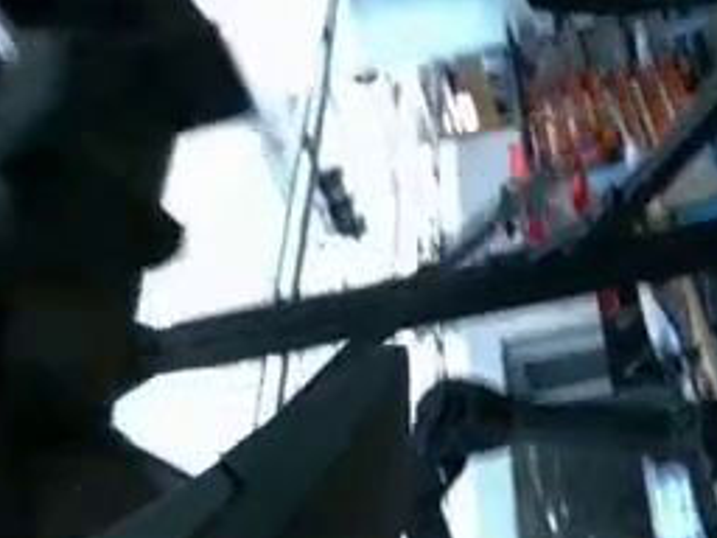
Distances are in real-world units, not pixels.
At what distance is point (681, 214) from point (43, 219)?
46.5cm

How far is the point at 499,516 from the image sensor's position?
3.672 m

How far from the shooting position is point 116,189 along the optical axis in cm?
24.6

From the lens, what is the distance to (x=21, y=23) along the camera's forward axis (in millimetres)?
297

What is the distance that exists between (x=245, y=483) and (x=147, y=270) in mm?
182

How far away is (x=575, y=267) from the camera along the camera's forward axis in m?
0.595

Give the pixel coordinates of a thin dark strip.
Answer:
(449, 463)

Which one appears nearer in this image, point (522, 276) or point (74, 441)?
point (74, 441)

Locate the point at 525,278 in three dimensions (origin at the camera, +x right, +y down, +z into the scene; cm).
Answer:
(11.4, 0.7, 60.4)

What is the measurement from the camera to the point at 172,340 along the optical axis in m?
0.687

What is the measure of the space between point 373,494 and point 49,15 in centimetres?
25.5

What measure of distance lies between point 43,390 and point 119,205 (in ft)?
0.185

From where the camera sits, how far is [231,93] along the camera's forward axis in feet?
0.982

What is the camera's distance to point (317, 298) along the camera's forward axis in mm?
655

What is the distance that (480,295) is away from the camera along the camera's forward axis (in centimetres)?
61.7

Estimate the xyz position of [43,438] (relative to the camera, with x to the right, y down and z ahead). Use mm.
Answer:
(-64, 35, 204)
